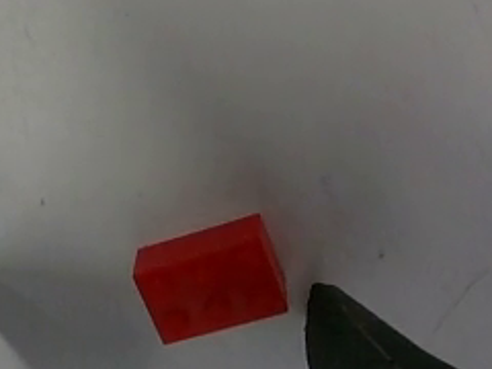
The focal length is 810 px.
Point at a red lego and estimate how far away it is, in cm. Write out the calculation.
Location: (203, 281)
Endpoints: (145, 300), (276, 261)
Apparent size = sqrt((276 - 145)**2 + (300 - 261)**2) = 137 px
Actual size ~ 2.4 cm
Depth = focal length * actual size / apparent size = 810 * 2.4 / 137 = 14.2 cm
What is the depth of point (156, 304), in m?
0.14
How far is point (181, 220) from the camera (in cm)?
14.6
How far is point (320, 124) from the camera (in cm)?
13.6
